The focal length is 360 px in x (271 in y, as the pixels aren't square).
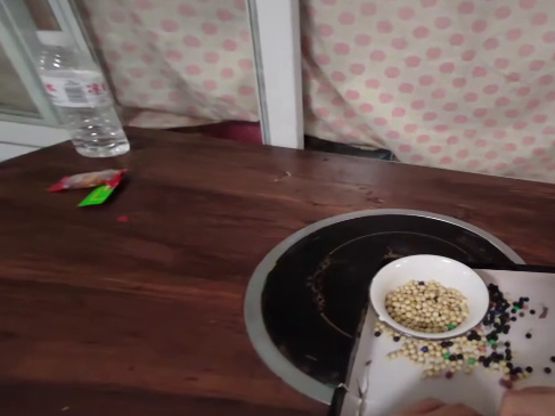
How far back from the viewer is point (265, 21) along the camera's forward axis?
1.842 feet

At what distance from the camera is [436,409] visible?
0.783 feet

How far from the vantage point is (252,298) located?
40.8 cm

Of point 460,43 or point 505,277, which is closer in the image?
point 505,277

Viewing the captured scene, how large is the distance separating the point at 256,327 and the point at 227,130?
0.708 meters

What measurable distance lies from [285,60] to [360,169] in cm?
26.4

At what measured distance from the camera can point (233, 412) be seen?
313 mm

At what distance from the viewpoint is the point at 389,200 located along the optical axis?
1.776 ft

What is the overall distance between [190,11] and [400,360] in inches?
29.21

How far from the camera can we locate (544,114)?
53.9cm

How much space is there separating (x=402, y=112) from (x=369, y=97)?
7.1 centimetres

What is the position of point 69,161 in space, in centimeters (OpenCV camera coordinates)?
(-27.8, -9.9, 69.8)

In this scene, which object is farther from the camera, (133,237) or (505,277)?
(133,237)

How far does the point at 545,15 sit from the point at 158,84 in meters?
0.734

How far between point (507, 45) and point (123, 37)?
68.4 centimetres

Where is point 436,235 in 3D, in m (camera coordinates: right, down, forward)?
(0.200, 0.054, 0.454)

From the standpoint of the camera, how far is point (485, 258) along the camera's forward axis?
15.88 inches

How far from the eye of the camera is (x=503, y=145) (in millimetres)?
613

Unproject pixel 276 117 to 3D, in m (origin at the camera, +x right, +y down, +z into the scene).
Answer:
(-0.004, -0.216, 0.690)

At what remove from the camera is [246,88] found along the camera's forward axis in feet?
2.330
